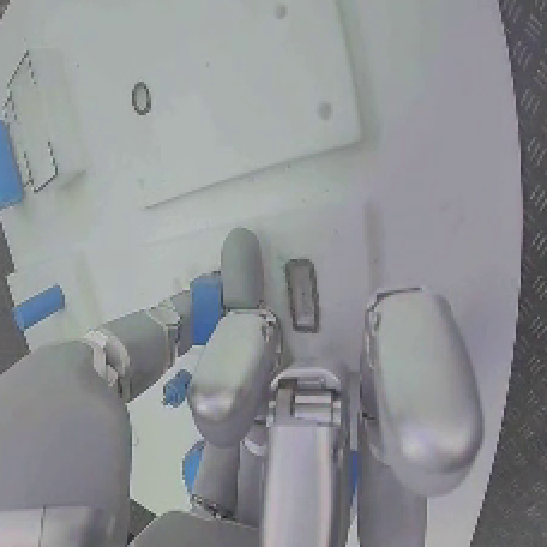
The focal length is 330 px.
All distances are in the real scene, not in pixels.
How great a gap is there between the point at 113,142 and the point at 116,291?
74mm

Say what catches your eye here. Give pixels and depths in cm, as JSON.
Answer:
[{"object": "board", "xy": [250, 13], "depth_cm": 10.5}]

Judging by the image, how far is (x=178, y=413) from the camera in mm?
195

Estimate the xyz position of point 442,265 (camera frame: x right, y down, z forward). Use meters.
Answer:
(0.058, -0.003, 0.108)

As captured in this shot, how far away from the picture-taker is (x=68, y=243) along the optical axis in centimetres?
20.0

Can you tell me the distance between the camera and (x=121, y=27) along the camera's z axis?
129 mm

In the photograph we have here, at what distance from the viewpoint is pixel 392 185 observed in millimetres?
109

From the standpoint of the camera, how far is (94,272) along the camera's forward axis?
192mm

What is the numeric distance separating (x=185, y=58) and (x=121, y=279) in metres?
0.110

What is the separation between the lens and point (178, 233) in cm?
15.2

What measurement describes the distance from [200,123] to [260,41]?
3.5cm

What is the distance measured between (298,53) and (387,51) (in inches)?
1.11

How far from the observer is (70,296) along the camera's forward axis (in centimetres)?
20.1

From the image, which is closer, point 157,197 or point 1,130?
point 157,197

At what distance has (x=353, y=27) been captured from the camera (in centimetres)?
9.9

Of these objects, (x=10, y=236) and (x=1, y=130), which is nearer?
(x=1, y=130)

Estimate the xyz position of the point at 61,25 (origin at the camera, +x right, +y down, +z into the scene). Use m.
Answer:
(-0.114, -0.124, 0.148)

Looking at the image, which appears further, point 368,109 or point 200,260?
point 200,260
